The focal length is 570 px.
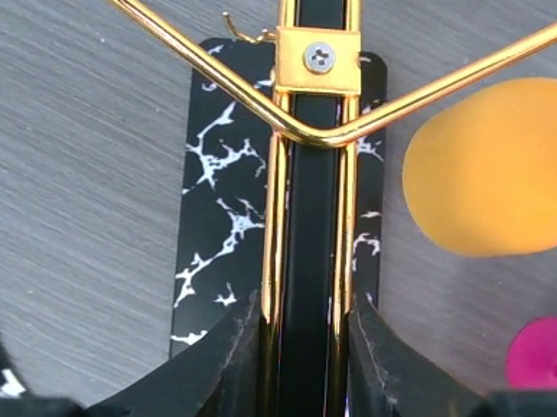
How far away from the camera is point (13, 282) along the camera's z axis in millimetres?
397

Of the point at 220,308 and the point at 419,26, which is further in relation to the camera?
the point at 419,26

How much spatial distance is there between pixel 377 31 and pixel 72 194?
255 mm

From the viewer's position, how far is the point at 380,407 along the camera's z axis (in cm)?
7.4

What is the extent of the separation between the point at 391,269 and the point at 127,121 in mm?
218

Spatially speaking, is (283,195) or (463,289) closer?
(283,195)

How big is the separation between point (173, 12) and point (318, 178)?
34.1cm

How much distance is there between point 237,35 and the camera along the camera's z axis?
409 mm

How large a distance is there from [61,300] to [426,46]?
1.070 feet

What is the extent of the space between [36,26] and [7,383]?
251 millimetres

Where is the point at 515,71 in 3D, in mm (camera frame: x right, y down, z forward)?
(185, -107, 435)

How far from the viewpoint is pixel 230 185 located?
0.394 m

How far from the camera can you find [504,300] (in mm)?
410

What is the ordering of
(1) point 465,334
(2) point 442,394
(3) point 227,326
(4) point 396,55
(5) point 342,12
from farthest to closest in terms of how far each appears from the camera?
(4) point 396,55
(1) point 465,334
(5) point 342,12
(3) point 227,326
(2) point 442,394

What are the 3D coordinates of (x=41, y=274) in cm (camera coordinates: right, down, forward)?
(-16.3, 4.6, 39.8)

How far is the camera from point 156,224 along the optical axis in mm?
407

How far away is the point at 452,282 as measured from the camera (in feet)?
1.345

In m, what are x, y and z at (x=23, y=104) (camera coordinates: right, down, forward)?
(-0.180, -0.073, 0.415)

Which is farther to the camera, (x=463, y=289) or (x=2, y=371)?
(x=463, y=289)

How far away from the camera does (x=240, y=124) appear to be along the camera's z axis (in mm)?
400

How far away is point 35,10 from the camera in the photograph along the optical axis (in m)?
0.426

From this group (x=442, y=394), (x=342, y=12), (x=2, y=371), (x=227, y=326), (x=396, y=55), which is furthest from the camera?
(x=396, y=55)
